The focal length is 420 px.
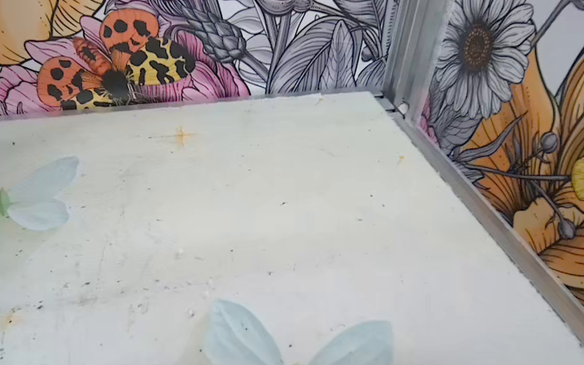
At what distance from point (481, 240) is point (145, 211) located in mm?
238

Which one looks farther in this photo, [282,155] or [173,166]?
[282,155]

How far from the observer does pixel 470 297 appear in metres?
0.260

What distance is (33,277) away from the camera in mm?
240

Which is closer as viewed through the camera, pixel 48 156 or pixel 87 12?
pixel 48 156

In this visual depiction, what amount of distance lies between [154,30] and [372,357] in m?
0.342

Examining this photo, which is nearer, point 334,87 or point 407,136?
point 407,136

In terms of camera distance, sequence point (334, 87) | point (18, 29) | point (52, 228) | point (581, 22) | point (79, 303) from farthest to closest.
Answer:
point (334, 87)
point (18, 29)
point (581, 22)
point (52, 228)
point (79, 303)

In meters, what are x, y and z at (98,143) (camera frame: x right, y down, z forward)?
(-0.166, -0.030, 0.353)

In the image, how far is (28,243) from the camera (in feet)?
0.856

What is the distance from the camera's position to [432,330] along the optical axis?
23.8cm

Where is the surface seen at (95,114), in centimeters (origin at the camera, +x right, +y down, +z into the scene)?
(-18.4, -5.8, 38.8)

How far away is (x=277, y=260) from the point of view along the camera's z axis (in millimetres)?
269

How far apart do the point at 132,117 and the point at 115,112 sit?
0.018 m

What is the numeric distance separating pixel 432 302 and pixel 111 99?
36.0cm

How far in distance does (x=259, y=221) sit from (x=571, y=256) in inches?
9.46

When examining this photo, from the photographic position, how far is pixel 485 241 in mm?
300

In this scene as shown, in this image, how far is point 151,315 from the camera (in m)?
0.228

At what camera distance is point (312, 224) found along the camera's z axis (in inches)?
11.76

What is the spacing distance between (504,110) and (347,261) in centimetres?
21.5

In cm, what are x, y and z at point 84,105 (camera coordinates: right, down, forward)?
(-21.6, -7.3, 43.0)

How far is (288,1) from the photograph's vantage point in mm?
436

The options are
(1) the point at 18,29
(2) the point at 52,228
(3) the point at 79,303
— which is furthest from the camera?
(1) the point at 18,29
